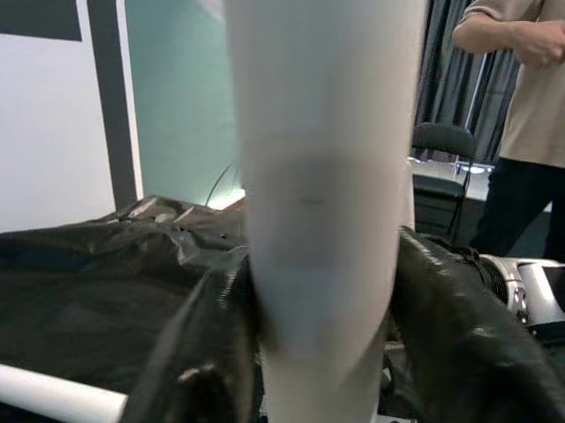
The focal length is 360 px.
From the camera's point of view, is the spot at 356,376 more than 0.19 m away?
nope
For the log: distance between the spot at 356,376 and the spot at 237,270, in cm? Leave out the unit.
3.7
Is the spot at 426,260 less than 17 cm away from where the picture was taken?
yep
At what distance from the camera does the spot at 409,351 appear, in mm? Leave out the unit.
74
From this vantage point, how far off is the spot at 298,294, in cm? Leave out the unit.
7.0
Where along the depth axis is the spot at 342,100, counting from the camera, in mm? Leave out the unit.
58
